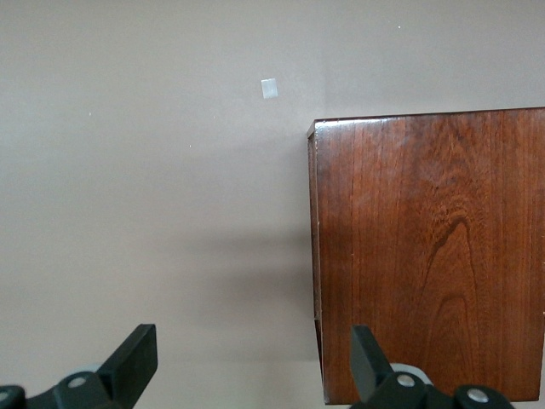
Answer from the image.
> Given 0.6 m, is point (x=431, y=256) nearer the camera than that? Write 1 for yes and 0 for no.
1
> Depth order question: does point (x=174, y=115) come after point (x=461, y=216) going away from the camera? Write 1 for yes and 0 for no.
1
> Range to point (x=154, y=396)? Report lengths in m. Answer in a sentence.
I'd estimate 0.647 m.
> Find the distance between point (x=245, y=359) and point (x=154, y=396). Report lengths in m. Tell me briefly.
Close to 0.202 m.
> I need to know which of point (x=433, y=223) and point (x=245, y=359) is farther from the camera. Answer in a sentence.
My answer is point (x=245, y=359).
